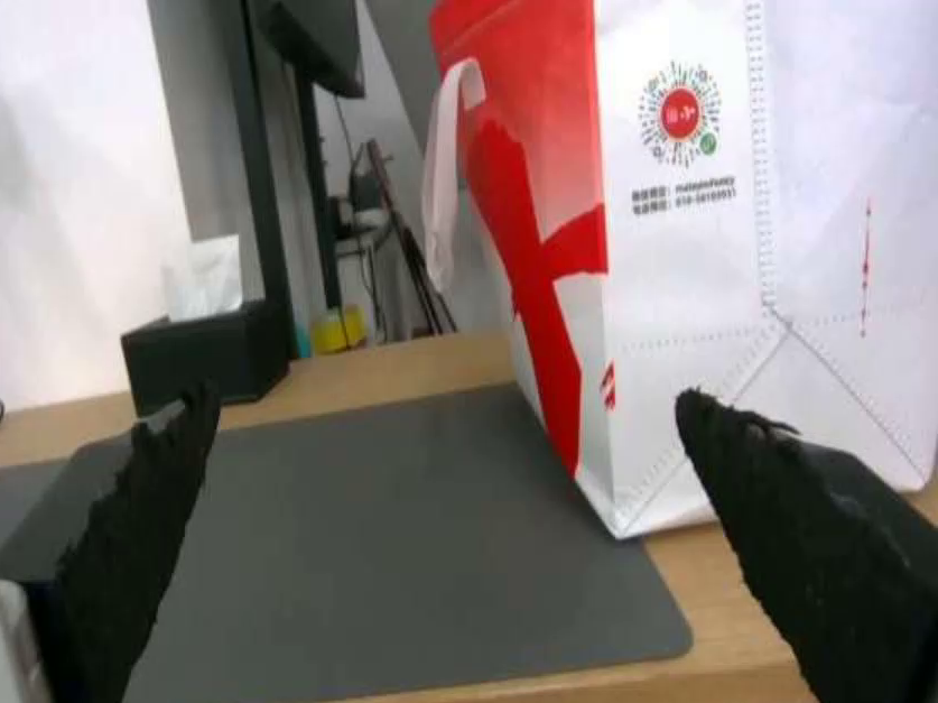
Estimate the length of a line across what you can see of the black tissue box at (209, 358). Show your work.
Physical size ~ 23.1 cm
Opposite edges: (128, 374), (287, 344)
Size in pixels = sqrt((287 - 128)**2 + (374 - 344)**2) = 162 px
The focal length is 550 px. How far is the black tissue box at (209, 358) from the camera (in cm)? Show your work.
Depth = focal length * physical size / size in pixels = 550 * 23.1 / 162 = 78.4 cm
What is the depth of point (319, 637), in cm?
34.4
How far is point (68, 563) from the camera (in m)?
0.074
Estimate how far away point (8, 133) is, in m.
0.896
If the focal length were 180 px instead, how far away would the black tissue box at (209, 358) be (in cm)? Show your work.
Depth = focal length * physical size / size in pixels = 180 * 23.1 / 162 = 25.7 cm
